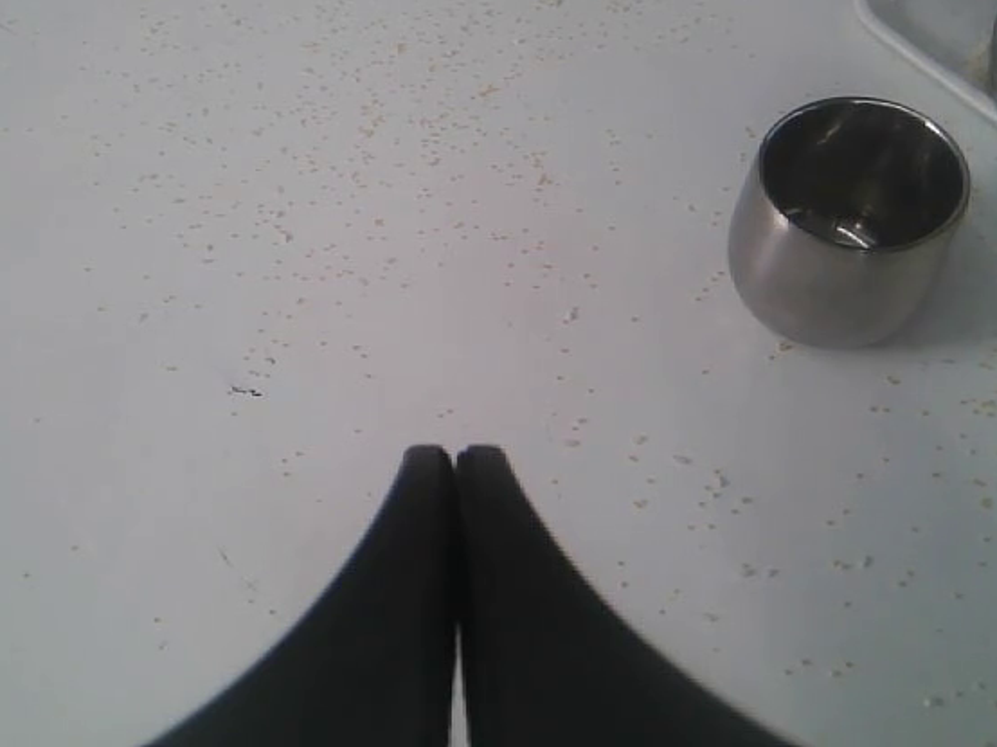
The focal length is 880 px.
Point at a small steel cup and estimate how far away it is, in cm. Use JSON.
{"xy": [852, 202], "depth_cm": 34.2}
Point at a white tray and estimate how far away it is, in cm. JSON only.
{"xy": [933, 8], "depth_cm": 43.0}
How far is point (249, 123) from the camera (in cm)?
45.9
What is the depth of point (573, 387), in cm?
35.3
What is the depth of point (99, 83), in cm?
49.0
